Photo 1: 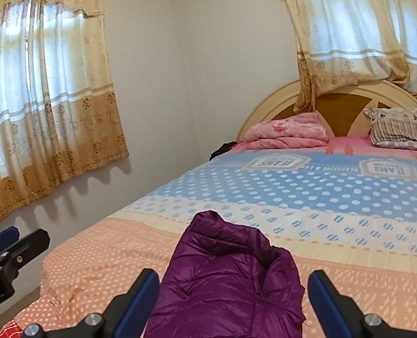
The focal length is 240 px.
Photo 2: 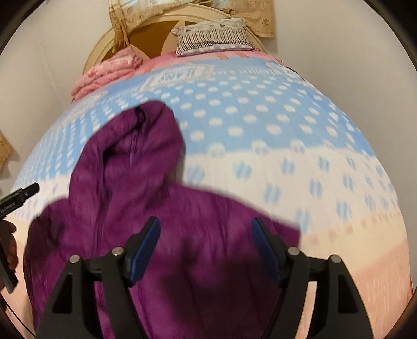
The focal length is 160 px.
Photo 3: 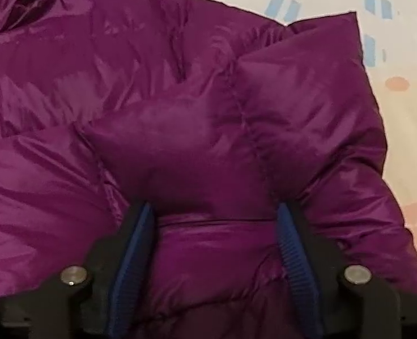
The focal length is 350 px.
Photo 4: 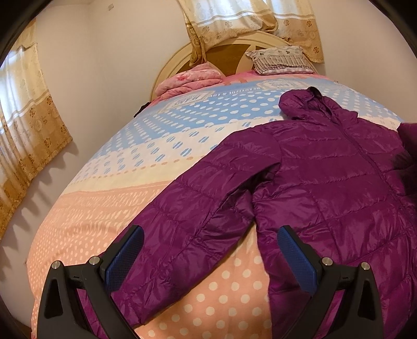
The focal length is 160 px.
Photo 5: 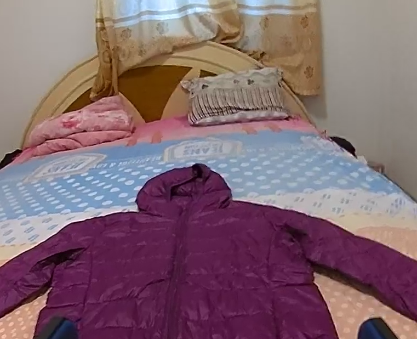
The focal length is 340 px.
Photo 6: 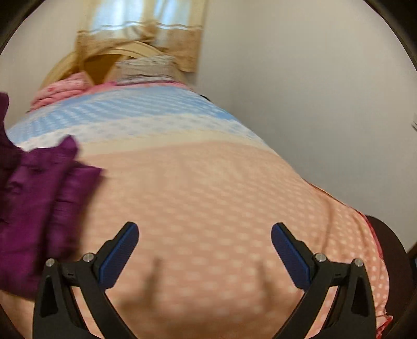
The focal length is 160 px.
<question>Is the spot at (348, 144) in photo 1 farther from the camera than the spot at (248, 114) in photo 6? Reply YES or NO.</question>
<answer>NO</answer>
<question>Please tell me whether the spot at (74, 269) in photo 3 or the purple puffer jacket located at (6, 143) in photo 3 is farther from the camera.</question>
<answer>purple puffer jacket located at (6, 143) in photo 3</answer>
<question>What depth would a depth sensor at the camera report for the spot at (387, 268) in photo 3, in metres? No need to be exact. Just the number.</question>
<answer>0.1</answer>
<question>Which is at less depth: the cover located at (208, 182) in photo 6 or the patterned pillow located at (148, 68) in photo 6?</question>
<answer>cover</answer>
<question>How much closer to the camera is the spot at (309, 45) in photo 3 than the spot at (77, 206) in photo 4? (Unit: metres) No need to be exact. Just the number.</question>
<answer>0.2</answer>
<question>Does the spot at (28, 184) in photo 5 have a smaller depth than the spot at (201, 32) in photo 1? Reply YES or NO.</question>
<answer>YES</answer>
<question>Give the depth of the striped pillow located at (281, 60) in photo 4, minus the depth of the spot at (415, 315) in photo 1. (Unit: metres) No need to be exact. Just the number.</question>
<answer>0.8</answer>
